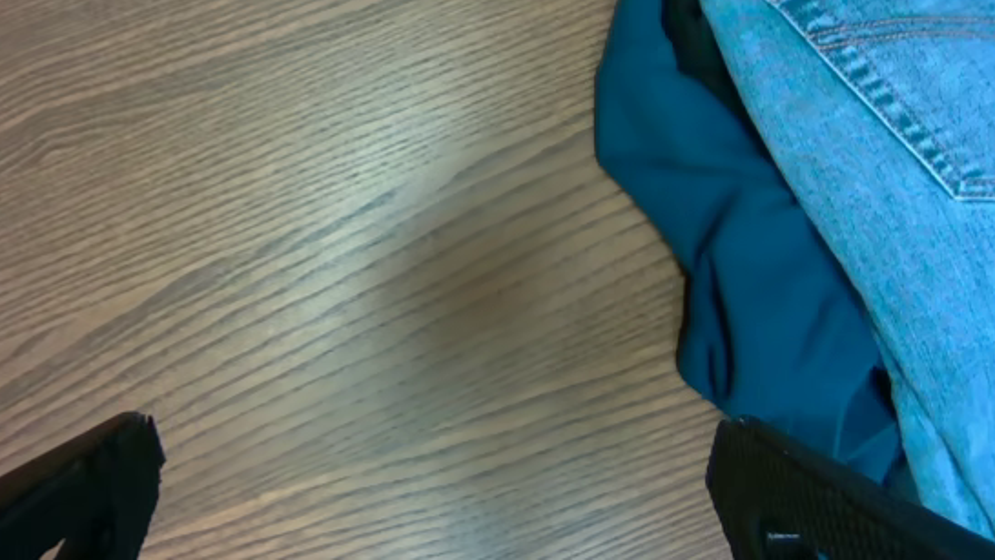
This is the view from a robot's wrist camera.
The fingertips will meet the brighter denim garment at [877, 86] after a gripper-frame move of 7.3 inches to the right, 0.9 inches up and 7.1 inches forward.
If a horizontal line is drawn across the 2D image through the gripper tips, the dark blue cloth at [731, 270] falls above it.
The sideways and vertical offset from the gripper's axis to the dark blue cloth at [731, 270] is 5.3 inches to the right and 2.3 inches down.
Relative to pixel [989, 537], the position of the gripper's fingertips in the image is higher.
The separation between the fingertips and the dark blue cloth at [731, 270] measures 8.8 inches.
